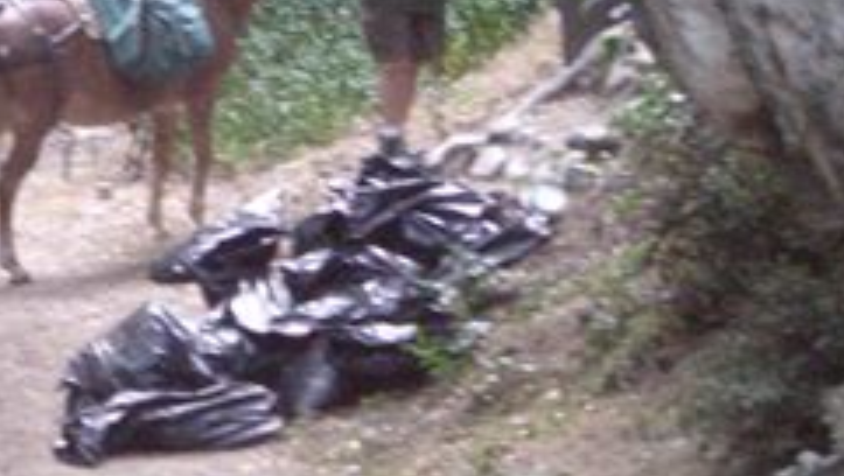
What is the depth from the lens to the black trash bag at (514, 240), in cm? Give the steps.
Edge pixels: (481, 262), (549, 221)
Real size parallel to the image plane ≈ 32.5 cm
Apparent size = √((549 − 481)² + (262 − 221)²) = 79 px
Focal length ≈ 2920 px
Depth = focal length × real size ÷ apparent size = 2920 × 32.5 ÷ 79 = 1201.3 cm
